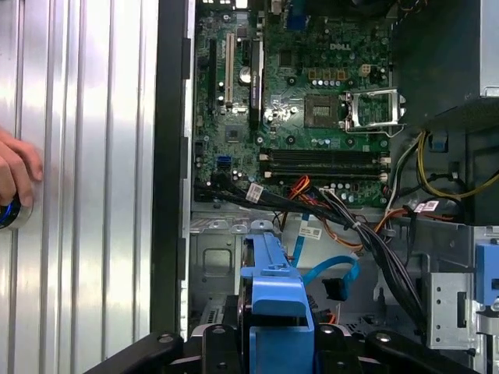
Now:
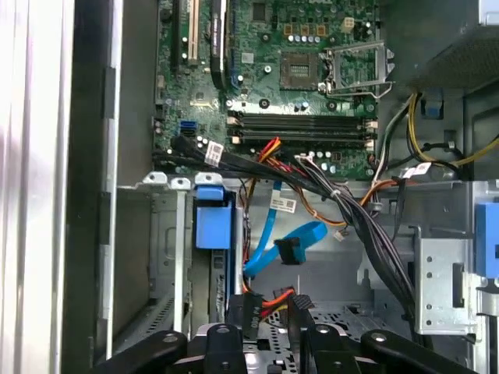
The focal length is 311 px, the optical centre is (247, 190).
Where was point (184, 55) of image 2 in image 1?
[220, 98]
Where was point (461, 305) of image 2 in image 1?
[464, 326]
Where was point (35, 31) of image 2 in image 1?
[85, 73]
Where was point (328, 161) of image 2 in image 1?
[347, 191]
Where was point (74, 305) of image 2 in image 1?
[159, 328]
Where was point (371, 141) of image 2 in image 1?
[385, 174]
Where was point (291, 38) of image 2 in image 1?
[314, 82]
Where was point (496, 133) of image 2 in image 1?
[494, 170]
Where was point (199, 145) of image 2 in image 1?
[235, 178]
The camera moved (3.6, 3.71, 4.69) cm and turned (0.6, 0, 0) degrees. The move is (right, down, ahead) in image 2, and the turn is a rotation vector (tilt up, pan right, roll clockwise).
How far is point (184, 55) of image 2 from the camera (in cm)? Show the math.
Same point in image 1: (220, 98)
Lens distortion: small
With the camera's turn undone = (220, 98) rotated by (-0.6, 0, 0) degrees = (220, 102)
Parallax in y = 102 − 55 = 47 px
Pixels from centre = 102 − 190 = -88 px
Depth = (focal length × move down − pixels from centre × move ahead) / parallax = (311 × 3.71 − (-88) × 4.69) / 47 = (1153.81 − (-412.72)) / 47 = 1566.53 / 47 = 33.3 cm
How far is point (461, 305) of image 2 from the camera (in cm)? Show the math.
Same point in image 1: (464, 326)
Lens distortion: small
With the camera's turn undone = (464, 326) rotated by (-0.6, 0, 0) degrees = (465, 330)
Parallax in y = 330 − 305 = 25 px
Pixels from centre = 330 − 190 = 140 px
Depth = (focal length × move down − pixels from centre × move ahead) / parallax = (311 × 3.71 − 140 × 4.69) / 25 = (1153.81 − 656.6) / 25 = 497.21 / 25 = 19.9 cm
